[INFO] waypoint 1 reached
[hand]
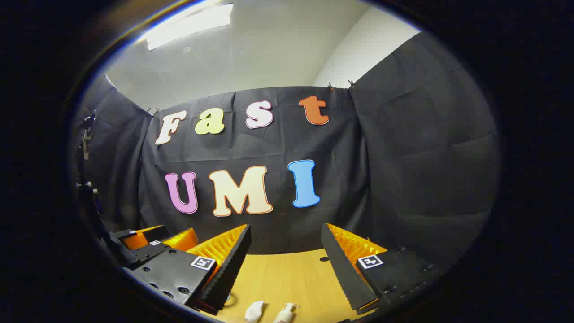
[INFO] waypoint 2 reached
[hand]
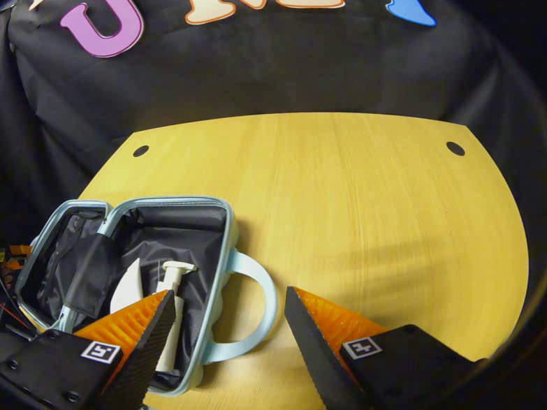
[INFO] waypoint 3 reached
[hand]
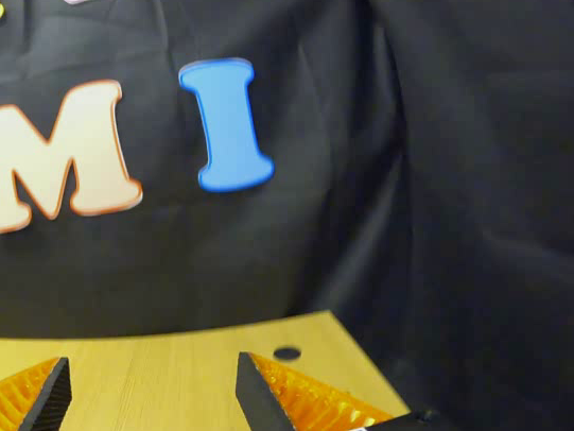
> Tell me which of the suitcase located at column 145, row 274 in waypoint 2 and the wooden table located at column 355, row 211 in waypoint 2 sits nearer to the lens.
suitcase
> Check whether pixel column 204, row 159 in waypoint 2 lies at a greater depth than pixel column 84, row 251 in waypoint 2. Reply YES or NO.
YES
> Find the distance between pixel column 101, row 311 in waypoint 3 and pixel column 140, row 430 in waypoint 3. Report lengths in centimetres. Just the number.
37.6
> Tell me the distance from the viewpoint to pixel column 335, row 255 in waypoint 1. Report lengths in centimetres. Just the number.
9.5
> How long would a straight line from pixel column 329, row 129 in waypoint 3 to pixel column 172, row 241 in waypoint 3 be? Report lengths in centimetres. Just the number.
44.3
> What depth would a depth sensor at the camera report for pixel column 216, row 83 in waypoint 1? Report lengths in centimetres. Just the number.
218.7
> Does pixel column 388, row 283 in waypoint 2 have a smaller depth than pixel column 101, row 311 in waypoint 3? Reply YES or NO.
YES
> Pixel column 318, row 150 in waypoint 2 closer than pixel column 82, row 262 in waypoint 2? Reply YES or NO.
NO
